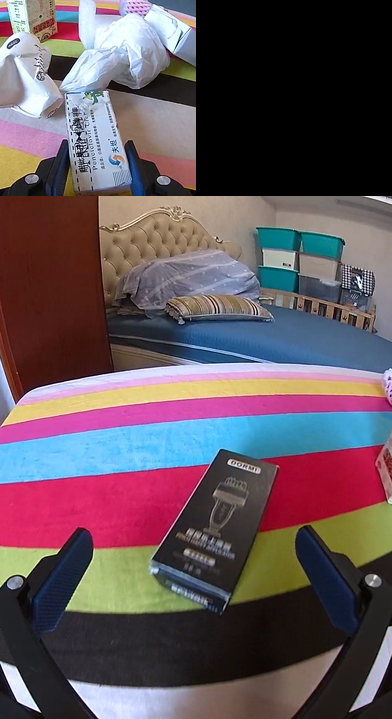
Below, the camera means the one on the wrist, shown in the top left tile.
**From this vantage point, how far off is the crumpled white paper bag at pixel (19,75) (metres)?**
About 0.128 m

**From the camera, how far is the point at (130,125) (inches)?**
About 5.9 in

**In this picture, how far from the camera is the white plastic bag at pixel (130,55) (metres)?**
About 0.143 m

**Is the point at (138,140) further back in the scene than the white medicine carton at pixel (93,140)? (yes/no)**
Yes

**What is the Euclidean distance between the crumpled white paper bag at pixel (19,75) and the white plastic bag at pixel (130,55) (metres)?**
About 0.090 m

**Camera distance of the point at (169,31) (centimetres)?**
About 16.8 cm

